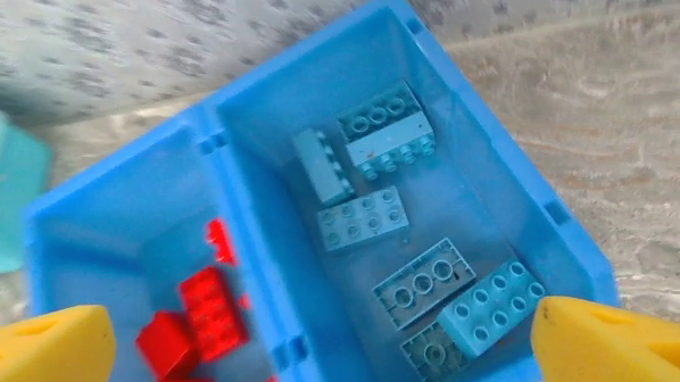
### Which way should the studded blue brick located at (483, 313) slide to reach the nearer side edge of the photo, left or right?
right

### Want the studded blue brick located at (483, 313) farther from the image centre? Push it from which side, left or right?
left

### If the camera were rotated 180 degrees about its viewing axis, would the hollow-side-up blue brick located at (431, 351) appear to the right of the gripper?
no

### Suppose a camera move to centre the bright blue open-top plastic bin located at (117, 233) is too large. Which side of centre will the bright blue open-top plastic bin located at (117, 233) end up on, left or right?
right

